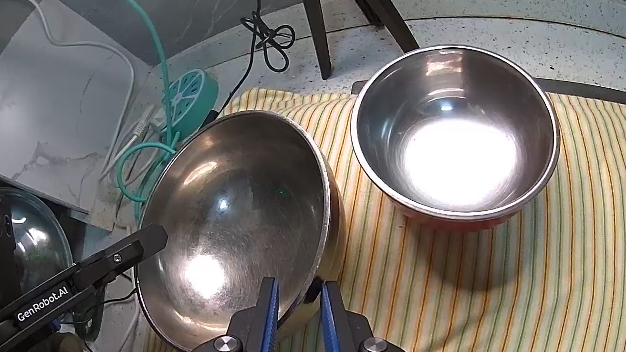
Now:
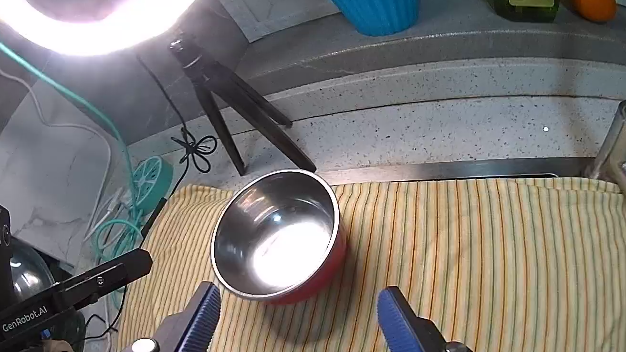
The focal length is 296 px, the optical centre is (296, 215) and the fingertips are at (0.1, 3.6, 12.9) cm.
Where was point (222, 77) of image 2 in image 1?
out of view
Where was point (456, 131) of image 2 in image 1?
[576, 55]
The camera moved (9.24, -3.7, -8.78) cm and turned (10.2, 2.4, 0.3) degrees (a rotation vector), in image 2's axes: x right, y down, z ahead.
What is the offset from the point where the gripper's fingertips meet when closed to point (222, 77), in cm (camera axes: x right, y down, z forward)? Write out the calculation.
Match in image 1: out of view, so can't triangulate
Estimated depth ≈ 25.9 cm
Right of the camera ≈ -7.3 cm
Down from the camera ≈ -13.5 cm
Offset = (right, down, depth) − fingertips = (-7.3, -13.5, 25.9) − (0.1, 3.6, 12.9) = (-7.4, -17.1, 13.0) cm
Between the fingers? no
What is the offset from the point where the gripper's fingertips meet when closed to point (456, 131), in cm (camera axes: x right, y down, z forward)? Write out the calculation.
Match in image 1: (576, 55)
Lens distortion: too large to triangulate
Estimated depth ≈ 27.7 cm
Right of the camera ≈ 17.4 cm
Down from the camera ≈ -9.1 cm
Offset = (right, down, depth) − fingertips = (17.4, -9.1, 27.7) − (0.1, 3.6, 12.9) = (17.3, -12.7, 14.8) cm
Between the fingers? no
